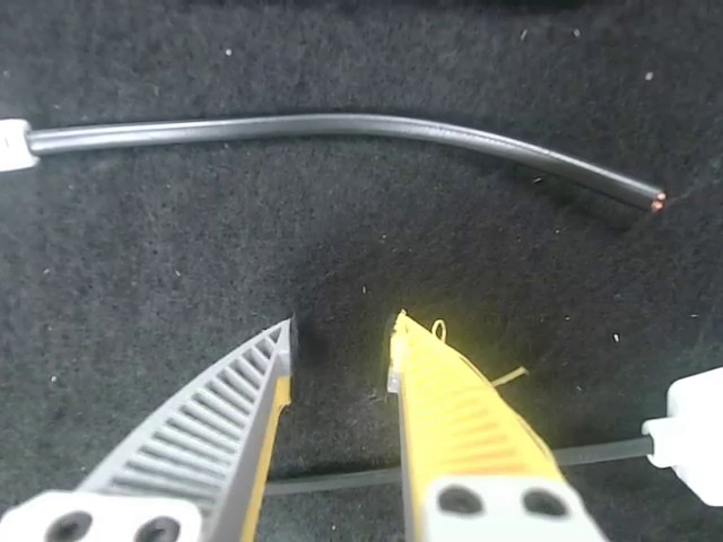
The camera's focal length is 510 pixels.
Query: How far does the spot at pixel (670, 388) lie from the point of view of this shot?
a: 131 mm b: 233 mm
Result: a
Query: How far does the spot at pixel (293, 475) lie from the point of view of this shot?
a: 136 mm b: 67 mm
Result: a
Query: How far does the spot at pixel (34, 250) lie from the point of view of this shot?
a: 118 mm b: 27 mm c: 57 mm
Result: a
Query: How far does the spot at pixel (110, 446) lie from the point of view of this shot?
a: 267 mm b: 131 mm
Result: b
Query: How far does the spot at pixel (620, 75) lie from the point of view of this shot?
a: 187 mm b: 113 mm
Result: b
